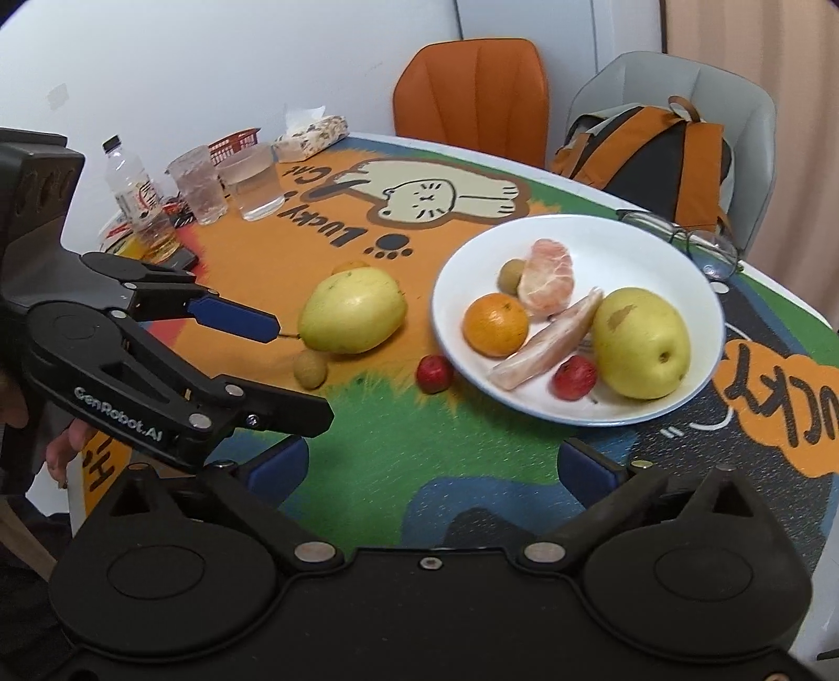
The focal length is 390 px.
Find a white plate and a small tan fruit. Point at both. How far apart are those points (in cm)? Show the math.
White plate: pixel (630, 246), depth ~ 28.5 cm
Small tan fruit: pixel (310, 368), depth ~ 26.6 cm
Difference across the image ~ 26.7 cm
Depth difference = 28.5 - 26.6 = 1.9 cm
Distance = sqrt(difference across the image**2 + depth difference**2) = sqrt(26.7**2 + 1.9**2) = 26.8 cm
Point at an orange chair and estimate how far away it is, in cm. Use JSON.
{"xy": [472, 89], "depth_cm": 97.1}
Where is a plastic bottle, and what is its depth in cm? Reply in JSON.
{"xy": [129, 181], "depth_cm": 41.4}
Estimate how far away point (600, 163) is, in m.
0.577
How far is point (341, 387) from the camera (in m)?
0.276
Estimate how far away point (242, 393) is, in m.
0.129
